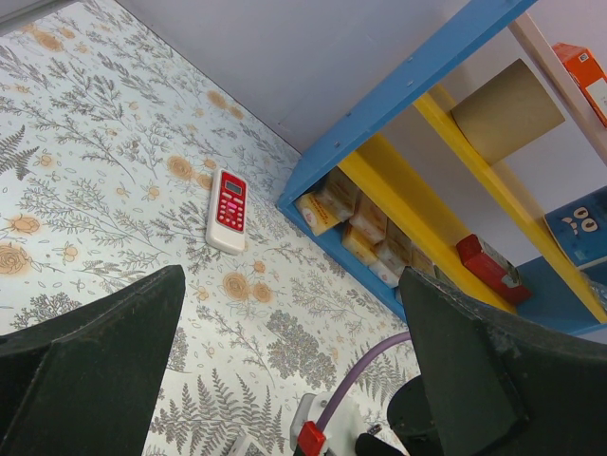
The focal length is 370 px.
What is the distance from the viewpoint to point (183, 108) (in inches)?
22.87

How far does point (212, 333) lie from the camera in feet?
1.376

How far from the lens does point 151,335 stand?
117 millimetres

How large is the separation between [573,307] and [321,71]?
0.607 metres

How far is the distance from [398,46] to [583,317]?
1.815ft

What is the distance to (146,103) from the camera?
0.531 metres

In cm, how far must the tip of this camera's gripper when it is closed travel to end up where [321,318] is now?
42.4

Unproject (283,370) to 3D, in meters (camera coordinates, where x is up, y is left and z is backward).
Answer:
(-0.172, 0.016, -0.461)

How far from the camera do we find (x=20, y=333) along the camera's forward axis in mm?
82

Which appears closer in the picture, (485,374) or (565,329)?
(485,374)

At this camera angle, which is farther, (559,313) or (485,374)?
(559,313)

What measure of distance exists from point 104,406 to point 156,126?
0.496m

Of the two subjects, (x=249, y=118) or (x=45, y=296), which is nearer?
(x=45, y=296)

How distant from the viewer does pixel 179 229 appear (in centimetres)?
46.1

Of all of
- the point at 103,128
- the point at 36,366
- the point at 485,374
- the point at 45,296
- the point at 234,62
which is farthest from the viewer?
the point at 234,62

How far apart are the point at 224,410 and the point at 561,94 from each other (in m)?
0.521

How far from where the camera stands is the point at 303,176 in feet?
1.962

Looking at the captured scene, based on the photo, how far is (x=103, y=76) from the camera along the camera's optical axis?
0.503 m

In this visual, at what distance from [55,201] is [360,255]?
474mm

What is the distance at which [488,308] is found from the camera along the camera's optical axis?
0.333ft

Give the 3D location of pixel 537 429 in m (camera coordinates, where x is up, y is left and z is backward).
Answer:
(-0.037, -0.045, -0.068)

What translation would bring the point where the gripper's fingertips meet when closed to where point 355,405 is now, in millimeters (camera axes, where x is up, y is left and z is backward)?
(-124, -50, -154)

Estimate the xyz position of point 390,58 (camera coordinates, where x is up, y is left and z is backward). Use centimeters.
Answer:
(29.7, -16.2, -63.6)

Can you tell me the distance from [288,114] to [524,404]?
71.0 centimetres

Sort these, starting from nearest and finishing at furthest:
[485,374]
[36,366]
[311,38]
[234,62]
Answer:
[36,366], [485,374], [311,38], [234,62]

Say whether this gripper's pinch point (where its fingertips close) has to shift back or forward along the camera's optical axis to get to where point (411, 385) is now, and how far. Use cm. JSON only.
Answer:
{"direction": "forward", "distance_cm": 11.5}

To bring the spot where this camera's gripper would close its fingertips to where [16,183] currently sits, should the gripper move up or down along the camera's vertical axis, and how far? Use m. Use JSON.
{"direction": "up", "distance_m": 0.064}
